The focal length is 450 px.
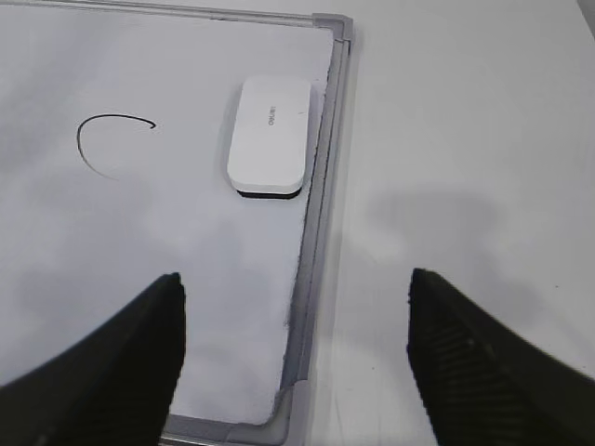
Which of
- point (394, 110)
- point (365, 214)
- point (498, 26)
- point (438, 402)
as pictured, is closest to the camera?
point (438, 402)

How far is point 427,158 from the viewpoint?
40.6 centimetres

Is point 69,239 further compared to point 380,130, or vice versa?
point 380,130

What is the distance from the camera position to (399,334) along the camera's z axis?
0.318 metres

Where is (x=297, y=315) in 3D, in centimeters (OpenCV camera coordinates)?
(-0.2, 7.6, 31.5)

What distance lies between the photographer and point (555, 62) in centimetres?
48.4

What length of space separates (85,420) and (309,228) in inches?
11.70

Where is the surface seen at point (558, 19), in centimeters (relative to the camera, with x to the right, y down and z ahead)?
(29.9, -21.7, 53.2)

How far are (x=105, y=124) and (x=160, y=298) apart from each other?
0.375 meters

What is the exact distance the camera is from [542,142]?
41.6cm

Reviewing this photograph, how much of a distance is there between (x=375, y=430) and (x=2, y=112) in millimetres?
430

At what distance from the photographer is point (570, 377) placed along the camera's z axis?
0.236ft

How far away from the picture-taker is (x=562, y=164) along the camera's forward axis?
40.1 cm

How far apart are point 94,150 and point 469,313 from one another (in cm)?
39.1

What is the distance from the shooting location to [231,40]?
0.505 metres

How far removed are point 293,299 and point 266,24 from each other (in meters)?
0.344

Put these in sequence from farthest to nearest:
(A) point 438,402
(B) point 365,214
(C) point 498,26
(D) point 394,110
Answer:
(C) point 498,26 → (D) point 394,110 → (B) point 365,214 → (A) point 438,402

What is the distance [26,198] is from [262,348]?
0.241 metres

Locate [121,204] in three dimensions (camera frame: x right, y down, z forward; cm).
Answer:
(-14.6, -0.1, 37.6)

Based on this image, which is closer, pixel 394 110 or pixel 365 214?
pixel 365 214

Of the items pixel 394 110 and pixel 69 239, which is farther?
pixel 394 110

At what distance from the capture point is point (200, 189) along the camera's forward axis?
0.385m

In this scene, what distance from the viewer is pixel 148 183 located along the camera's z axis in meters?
0.389
